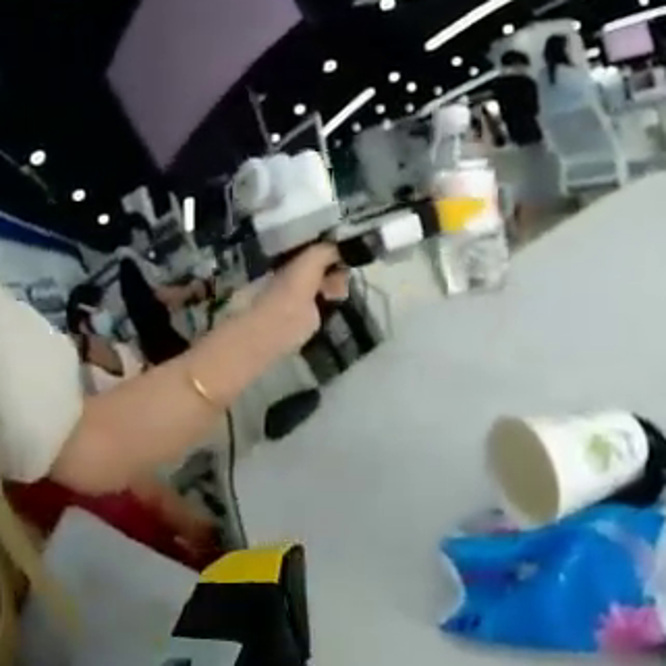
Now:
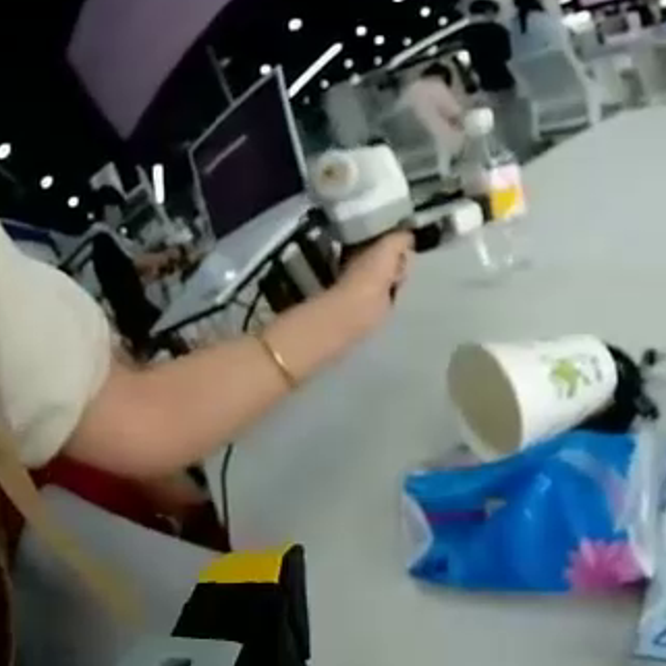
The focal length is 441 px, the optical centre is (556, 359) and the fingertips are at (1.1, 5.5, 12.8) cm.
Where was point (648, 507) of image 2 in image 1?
out of view
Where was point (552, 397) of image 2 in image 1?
[587, 470]
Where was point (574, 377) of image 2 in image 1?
[608, 452]
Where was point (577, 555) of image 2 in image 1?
[607, 618]
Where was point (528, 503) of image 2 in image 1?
[561, 569]
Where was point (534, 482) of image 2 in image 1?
[567, 550]
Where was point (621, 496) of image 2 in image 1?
[650, 565]
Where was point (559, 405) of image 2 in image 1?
[593, 478]
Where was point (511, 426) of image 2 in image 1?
[548, 497]
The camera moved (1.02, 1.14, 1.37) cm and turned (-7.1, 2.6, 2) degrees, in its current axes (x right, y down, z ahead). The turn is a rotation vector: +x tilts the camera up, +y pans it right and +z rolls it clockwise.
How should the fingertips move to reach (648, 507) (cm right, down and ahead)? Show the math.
In image 1: out of view, so can't triangulate
Estimated depth ≈ 18.3 cm
Right of the camera ≈ 4.0 cm
Down from the camera ≈ 6.5 cm
From the fingertips = (right, down, depth) - fingertips = (4.0, 6.5, 18.3) - (1.1, 5.5, 12.8) = (2.9, 1.0, 5.5) cm
Is that point where the fingertips would close? no
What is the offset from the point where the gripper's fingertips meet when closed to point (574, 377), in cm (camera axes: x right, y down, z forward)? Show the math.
In image 1: (608, 452)
Lens distortion: too large to triangulate
Estimated depth ≈ 23.8 cm
Right of the camera = (x - centre x) * depth / focal length = (574 - 556) * 23.8 / 441 = 1.0 cm
Down from the camera = (y - centre y) * depth / focal length = (377 - 359) * 23.8 / 441 = 1.0 cm
From the fingertips = (right, down, depth) - fingertips = (1.0, 1.0, 23.8) - (1.1, 5.5, 12.8) = (-0.1, -4.5, 11.0) cm
Is that point where the fingertips would close? no
